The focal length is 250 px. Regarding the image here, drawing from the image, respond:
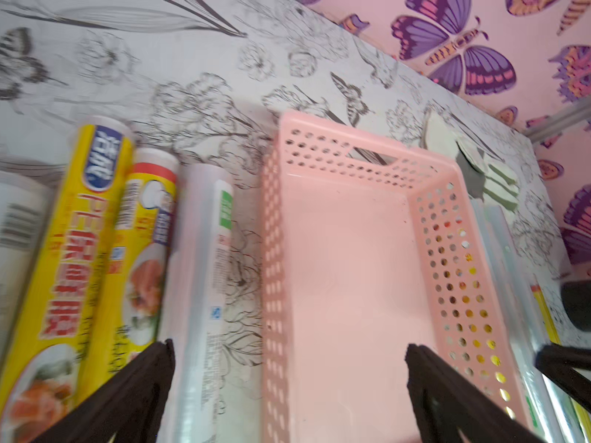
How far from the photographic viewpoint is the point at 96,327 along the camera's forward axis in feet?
0.548

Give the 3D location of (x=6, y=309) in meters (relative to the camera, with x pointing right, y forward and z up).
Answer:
(-0.180, 0.152, -0.051)

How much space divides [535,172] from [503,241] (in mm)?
402

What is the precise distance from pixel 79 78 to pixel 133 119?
6.0cm

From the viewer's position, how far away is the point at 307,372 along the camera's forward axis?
0.808 ft

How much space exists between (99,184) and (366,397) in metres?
0.310

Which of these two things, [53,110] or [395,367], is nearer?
[53,110]

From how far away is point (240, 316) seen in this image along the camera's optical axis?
9.34 inches

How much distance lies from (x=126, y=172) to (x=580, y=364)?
412mm

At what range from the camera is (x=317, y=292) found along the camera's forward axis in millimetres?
275

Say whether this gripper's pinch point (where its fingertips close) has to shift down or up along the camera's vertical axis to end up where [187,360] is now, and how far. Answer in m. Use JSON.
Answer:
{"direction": "down", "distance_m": 0.042}

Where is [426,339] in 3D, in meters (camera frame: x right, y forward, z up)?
(0.166, 0.321, -0.140)

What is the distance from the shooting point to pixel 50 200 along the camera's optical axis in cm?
18.4

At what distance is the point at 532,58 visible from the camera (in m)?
0.525

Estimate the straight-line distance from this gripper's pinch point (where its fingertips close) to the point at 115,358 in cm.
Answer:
14.0

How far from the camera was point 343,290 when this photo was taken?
29.0cm

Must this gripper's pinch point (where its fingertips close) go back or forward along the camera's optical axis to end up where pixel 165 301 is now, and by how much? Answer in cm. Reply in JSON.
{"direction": "forward", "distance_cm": 9.2}

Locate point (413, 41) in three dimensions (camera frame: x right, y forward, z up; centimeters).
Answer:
(24.3, 50.8, 34.8)

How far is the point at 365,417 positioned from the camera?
0.257 metres

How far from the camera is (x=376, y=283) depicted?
313 mm

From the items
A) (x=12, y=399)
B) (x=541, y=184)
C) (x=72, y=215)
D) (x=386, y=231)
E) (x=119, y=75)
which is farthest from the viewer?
(x=541, y=184)

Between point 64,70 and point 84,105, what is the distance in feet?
0.131

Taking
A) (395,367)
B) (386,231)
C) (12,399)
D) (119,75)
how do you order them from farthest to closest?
(386,231) → (395,367) → (119,75) → (12,399)

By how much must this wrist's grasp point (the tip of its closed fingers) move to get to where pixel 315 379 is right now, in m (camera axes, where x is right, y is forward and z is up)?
(0.021, 0.151, -0.097)

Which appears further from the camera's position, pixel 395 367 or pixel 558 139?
pixel 558 139

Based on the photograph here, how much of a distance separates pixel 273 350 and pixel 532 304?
15.41 inches

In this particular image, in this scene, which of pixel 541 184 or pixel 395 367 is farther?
pixel 541 184
